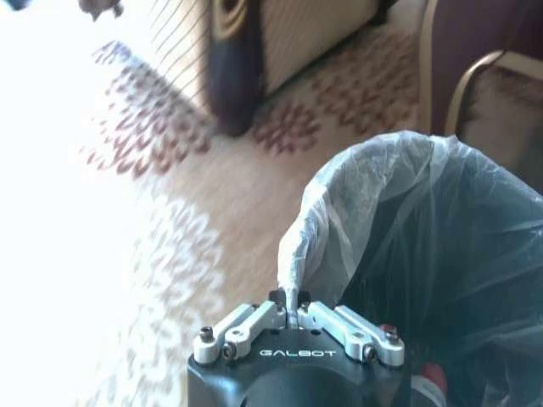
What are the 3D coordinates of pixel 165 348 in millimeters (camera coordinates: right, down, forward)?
(-207, 202, 517)

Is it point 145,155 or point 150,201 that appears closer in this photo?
point 150,201

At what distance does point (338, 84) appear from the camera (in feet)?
3.132

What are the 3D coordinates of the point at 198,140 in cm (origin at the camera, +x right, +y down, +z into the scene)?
(-23.4, -15.1, 85.1)

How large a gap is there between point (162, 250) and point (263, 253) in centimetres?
23.6

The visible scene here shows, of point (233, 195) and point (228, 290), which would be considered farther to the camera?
point (233, 195)

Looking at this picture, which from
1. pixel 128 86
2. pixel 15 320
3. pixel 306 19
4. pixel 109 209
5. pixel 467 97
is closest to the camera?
pixel 467 97

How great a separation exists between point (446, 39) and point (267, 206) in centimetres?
44.2

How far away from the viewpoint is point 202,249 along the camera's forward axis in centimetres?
63.6

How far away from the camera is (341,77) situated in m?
0.976

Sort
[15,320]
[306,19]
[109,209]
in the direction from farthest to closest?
1. [306,19]
2. [109,209]
3. [15,320]

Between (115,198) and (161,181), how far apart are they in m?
0.124

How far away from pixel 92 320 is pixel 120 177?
33.7 cm

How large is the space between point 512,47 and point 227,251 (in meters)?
0.573

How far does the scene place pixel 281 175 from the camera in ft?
2.449

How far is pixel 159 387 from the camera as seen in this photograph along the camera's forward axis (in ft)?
1.584

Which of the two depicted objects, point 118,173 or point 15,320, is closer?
point 15,320

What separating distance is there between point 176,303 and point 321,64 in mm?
804

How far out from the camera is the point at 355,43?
3.555ft

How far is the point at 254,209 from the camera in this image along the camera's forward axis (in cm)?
68.8

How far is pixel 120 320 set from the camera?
549mm

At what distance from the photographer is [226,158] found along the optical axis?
0.794 m

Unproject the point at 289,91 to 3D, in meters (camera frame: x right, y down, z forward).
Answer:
(0.051, -0.297, 0.955)
